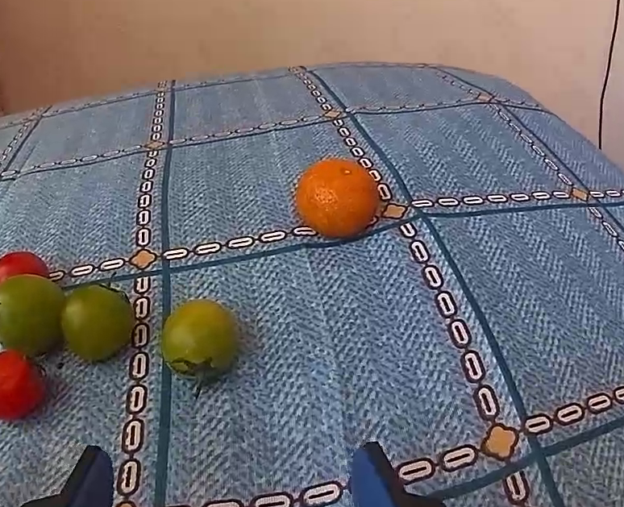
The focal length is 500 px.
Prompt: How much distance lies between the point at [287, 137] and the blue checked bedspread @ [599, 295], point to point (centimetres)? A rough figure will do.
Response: Around 21 centimeters.

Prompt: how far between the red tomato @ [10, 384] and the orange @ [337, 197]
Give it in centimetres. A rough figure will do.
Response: Around 16 centimeters.

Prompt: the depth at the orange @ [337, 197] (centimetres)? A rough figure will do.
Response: Around 22 centimeters.

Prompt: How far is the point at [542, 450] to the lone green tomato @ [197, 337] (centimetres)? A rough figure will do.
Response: Around 13 centimeters.

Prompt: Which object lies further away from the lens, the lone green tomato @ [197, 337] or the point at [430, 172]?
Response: The point at [430, 172].

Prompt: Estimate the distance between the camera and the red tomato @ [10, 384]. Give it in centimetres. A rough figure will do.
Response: Around 15 centimeters.

